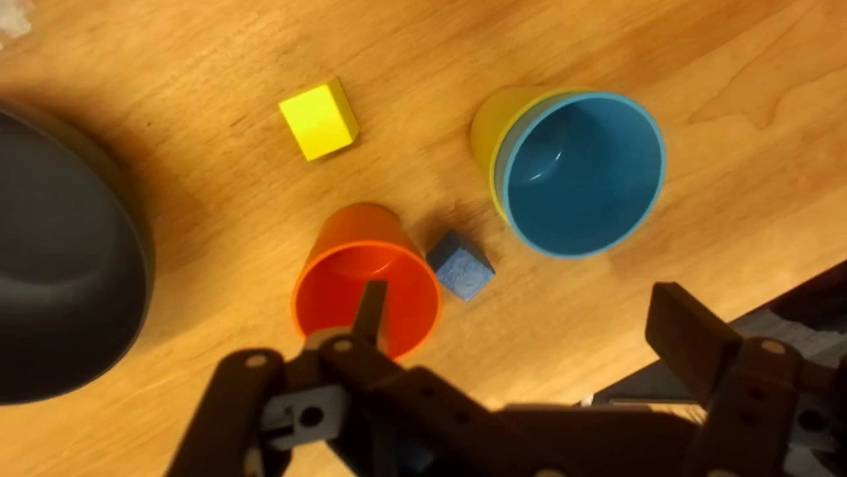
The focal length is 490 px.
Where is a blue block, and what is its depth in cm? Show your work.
Pixel: (461, 265)
Opposite edges: (436, 243), (482, 288)
Size in the image = sqrt((482 - 436)**2 + (288 - 243)**2) = 64 px
True size ~ 4.3 cm
Distance from the camera = focal length * true size / size in the image = 490 * 4.3 / 64 = 32.9 cm
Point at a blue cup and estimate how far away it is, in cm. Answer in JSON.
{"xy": [585, 175], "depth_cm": 27.3}
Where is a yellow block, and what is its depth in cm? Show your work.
Pixel: (320, 118)
Opposite edges: (307, 89), (333, 152)
Size in the image = sqrt((333 - 307)**2 + (152 - 89)**2) = 68 px
True size ~ 3.5 cm
Distance from the camera = focal length * true size / size in the image = 490 * 3.5 / 68 = 25.2 cm
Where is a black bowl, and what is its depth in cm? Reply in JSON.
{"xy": [63, 205], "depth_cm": 28.5}
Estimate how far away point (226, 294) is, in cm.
32.9
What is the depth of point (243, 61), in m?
0.270
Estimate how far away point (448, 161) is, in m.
0.312
